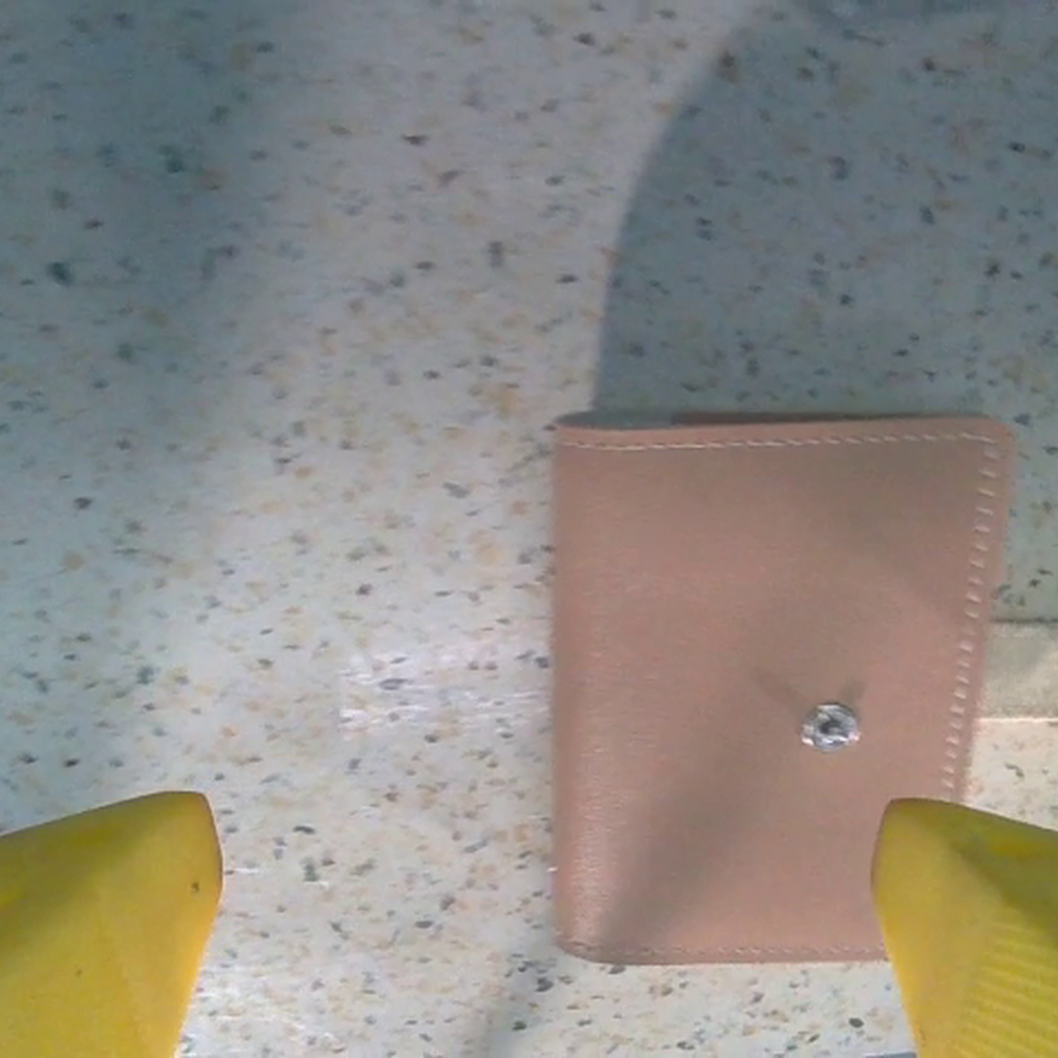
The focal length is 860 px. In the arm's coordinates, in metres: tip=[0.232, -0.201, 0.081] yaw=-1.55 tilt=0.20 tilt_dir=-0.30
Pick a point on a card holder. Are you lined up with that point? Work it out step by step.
Card holder: at (763, 686)
Where the gripper would land: (520, 601)
Offset right in the picture: about 0.041 m
Offset up in the picture: about -0.008 m
Picture right, in the arm's axes = (cos(yaw), sin(yaw)) = (cos(-1.55), sin(-1.55)) = (0.021, -1.000)
Picture up, in the arm's axes = (-sin(yaw), cos(yaw)) = (1.000, 0.021)
Move = offset right * picture right + offset up * picture up = 0.041 * (0.021, -1.000) + (-0.008) * (1.000, 0.021) = (-0.007, -0.041) m
Goal = tip + move = (0.232, -0.201) + (-0.007, -0.041) = (0.225, -0.242) m
Length of the move = sqrt((-0.007)^2 + (-0.041)^2) = 0.042 m
Lined up (within 0.02 m)? 0.042 >= 0.02, so no
